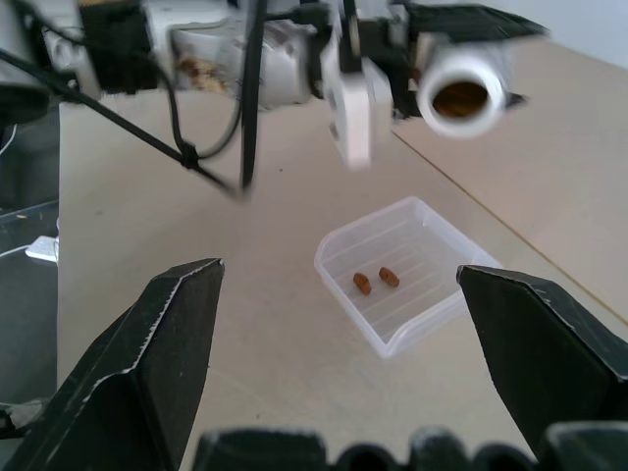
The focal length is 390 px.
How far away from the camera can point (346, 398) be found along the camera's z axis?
0.269 meters

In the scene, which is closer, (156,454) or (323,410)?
(156,454)

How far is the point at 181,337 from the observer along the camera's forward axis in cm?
7.3

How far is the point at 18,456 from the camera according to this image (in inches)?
1.85

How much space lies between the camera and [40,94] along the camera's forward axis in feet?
0.758

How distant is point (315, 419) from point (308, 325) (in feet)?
0.235

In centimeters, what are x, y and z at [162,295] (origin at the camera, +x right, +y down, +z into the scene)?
(-2.7, 1.1, 7.1)

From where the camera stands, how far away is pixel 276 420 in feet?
0.856

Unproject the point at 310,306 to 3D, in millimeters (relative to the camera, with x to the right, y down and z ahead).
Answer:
(1, 59, 320)

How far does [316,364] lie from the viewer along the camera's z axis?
11.28 inches

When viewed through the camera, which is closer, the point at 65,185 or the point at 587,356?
the point at 587,356

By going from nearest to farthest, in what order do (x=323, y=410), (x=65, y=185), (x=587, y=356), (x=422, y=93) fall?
(x=587, y=356), (x=422, y=93), (x=323, y=410), (x=65, y=185)

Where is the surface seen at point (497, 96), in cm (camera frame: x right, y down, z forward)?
(8.8, -6.5, 18.2)

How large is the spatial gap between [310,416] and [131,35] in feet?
0.895

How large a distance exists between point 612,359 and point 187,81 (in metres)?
0.279

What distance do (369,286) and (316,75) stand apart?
167 millimetres

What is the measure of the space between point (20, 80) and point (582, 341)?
0.941ft

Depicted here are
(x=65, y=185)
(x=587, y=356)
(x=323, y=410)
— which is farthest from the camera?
(x=65, y=185)

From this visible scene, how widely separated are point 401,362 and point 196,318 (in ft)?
0.769

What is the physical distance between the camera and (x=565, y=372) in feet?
0.214

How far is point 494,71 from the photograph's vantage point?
17.5cm

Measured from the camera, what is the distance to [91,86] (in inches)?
9.84

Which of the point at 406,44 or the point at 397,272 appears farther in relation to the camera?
the point at 397,272
